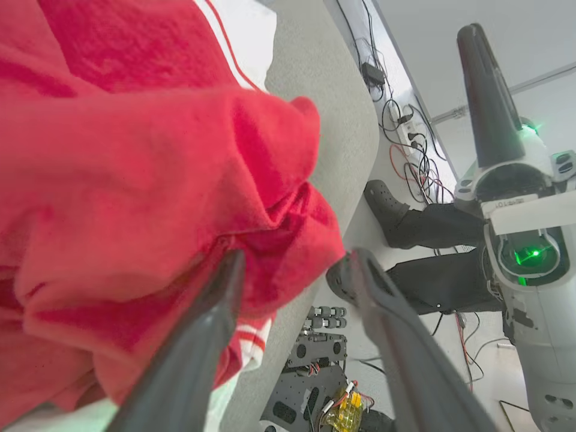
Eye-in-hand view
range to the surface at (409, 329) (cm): 7.2
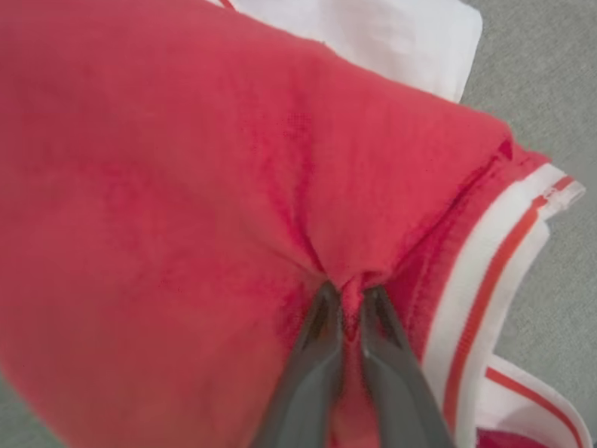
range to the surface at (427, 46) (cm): 15.5
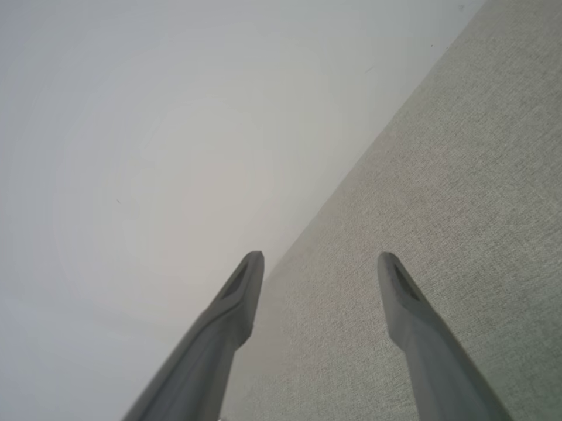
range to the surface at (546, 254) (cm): 12.4
